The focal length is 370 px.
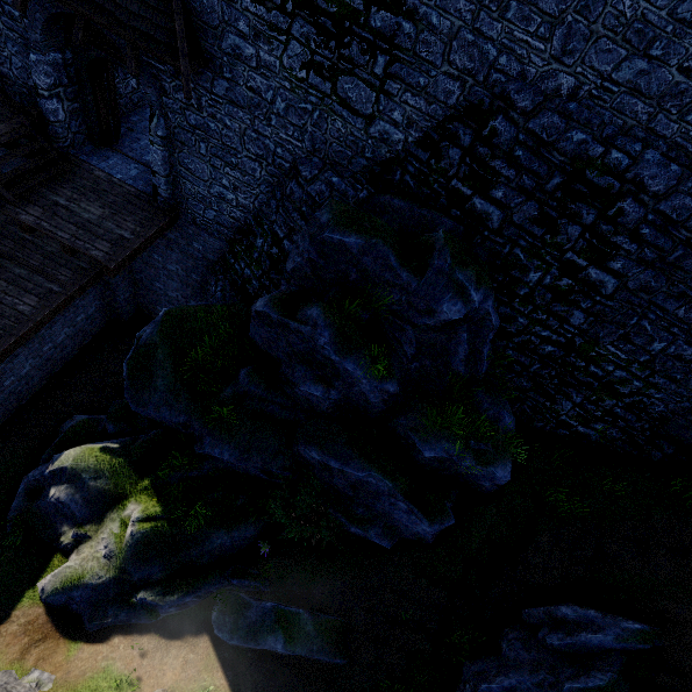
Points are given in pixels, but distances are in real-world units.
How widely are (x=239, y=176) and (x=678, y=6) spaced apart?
8.84 meters

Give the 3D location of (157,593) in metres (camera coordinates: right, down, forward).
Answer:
(-5.04, 6.62, 9.65)

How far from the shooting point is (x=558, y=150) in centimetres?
713

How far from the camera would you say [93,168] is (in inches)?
436

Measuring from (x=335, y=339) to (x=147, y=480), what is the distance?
6.64 metres

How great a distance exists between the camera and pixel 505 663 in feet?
29.3

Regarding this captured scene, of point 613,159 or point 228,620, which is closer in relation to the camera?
point 613,159

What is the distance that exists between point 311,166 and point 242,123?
1912mm

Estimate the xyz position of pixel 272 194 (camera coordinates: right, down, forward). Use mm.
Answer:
(-1981, -4055, 10059)

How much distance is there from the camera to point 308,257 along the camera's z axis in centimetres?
823

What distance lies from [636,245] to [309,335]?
6925 millimetres

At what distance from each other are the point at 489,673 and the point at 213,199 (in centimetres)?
1415

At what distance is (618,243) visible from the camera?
7820 mm

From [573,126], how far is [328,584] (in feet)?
39.7

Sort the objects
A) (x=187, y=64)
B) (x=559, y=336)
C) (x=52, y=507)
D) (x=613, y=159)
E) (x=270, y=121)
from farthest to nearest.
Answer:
(x=52, y=507) → (x=559, y=336) → (x=270, y=121) → (x=187, y=64) → (x=613, y=159)

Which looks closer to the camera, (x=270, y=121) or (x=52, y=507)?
(x=270, y=121)

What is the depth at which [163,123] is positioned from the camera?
9.51 m

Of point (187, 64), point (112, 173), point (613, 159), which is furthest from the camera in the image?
point (112, 173)

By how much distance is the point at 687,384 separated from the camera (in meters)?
9.31

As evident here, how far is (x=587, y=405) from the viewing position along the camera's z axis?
10456 millimetres

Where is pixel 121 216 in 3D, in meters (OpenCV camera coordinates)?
(-6.35, -3.65, 10.46)

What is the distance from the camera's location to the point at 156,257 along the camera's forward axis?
1319 cm
